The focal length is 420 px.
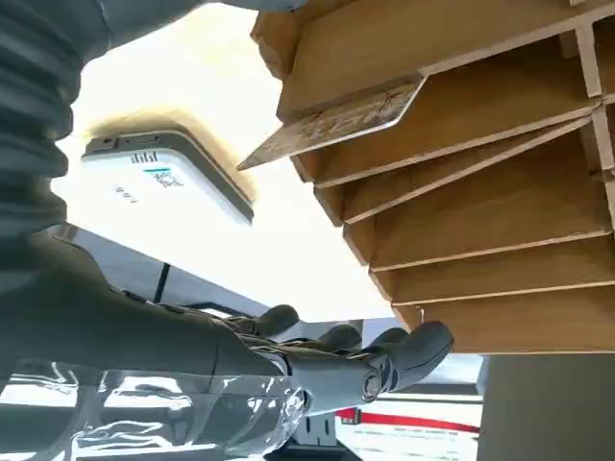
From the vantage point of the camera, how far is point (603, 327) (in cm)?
16.4

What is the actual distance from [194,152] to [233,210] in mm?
62

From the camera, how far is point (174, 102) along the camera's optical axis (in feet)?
0.89

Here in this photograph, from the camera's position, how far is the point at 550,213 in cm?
15.0

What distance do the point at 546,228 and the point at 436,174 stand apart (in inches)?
1.87

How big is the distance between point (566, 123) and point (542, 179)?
0.154 ft

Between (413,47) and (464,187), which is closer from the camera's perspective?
(413,47)

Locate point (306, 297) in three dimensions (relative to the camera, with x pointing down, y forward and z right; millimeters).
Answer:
(101, 628, -1)

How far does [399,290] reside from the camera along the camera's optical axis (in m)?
0.20

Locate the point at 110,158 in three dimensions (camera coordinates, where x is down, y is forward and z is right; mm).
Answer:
(-48, 292, -131)

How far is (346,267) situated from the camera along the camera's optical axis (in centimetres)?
49.5

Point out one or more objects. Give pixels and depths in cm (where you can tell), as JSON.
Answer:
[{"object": "box", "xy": [516, 192], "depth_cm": 16.3}, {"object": "card", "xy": [333, 126]}]

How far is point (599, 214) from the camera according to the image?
5.45 inches

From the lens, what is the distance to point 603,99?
0.11 meters

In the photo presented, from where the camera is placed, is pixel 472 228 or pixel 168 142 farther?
pixel 168 142

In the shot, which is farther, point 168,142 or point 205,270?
point 205,270

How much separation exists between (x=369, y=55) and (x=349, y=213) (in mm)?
64

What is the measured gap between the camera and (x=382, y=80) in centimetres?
12.6
